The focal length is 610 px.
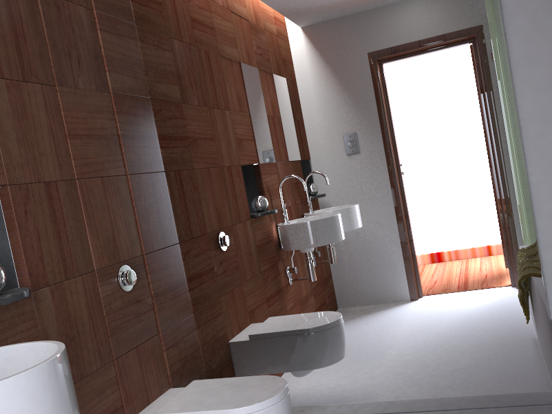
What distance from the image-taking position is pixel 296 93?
244cm

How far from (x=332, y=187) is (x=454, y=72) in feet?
2.06

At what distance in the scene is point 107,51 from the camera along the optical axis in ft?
7.82

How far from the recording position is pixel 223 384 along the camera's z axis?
2245mm

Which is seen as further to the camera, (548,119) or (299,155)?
(299,155)

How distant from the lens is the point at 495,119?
2221mm

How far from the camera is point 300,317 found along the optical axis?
253cm

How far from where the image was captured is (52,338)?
1.84 metres

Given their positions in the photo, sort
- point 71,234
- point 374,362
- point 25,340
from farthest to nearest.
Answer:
point 374,362 → point 71,234 → point 25,340

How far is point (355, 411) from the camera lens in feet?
8.18

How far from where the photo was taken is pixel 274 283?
2.55 meters

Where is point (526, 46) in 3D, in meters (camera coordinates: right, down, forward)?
(0.89, -0.57, 2.19)

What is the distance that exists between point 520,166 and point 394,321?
0.76 m

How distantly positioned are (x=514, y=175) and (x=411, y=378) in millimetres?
883

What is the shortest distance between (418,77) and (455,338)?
101cm

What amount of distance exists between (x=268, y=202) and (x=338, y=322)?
22.5 inches

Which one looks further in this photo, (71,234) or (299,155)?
(299,155)

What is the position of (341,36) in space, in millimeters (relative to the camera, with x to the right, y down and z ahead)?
(253, -655, 2365)

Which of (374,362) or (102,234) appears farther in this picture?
(374,362)

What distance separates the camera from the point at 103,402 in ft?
6.61

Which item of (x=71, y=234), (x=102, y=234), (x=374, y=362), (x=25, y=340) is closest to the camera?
(x=25, y=340)

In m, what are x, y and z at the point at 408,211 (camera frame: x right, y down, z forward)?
(0.51, 0.02, 2.35)

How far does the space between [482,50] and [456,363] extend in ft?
3.88
